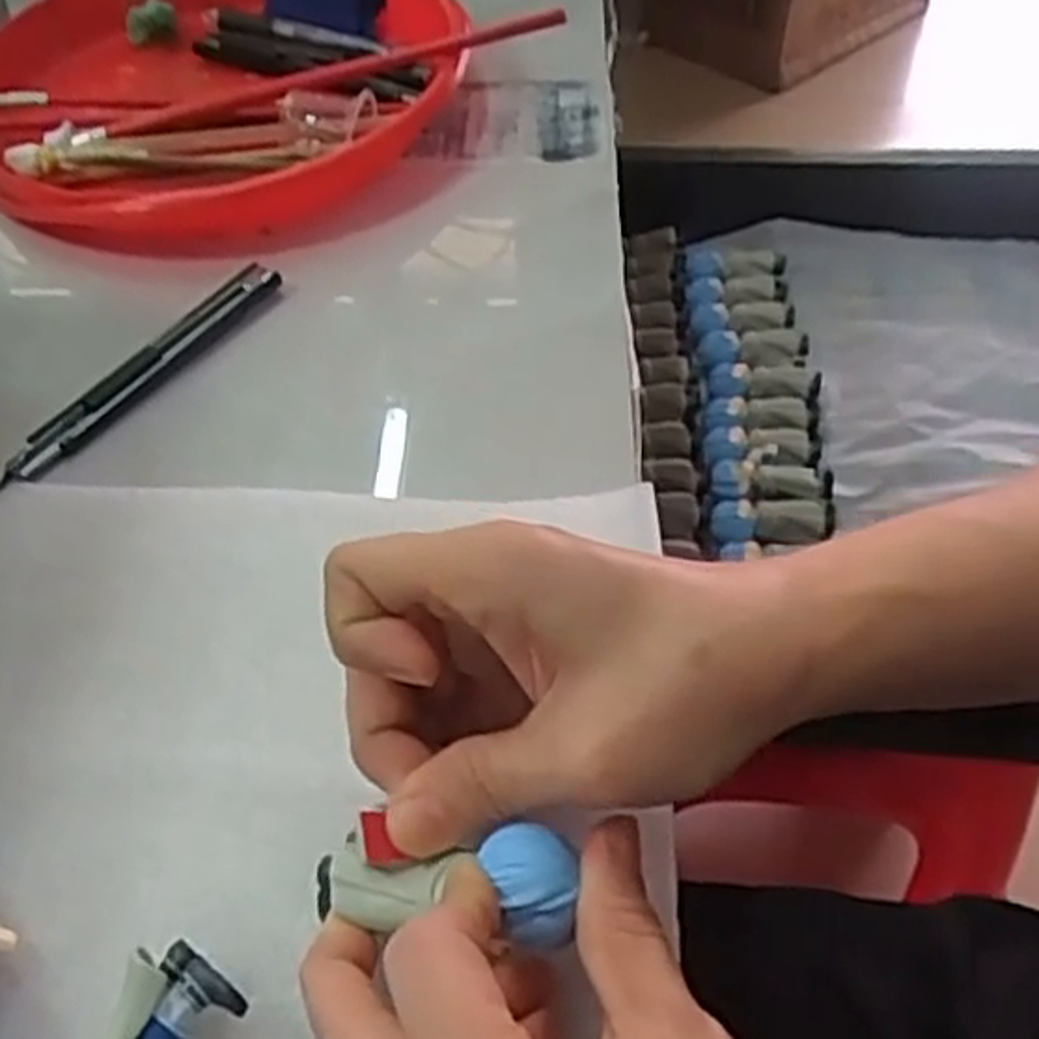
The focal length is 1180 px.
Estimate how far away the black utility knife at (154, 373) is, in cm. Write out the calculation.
Opposite edges: (0, 487), (275, 271)
True size parallel to the image plane ≈ 13.2 cm
Size in the image = √((275 − 0)² + (487 − 271)²) = 350 px
Depth = focal length × true size ÷ size in the image = 1180 × 13.2 ÷ 350 = 44.5 cm
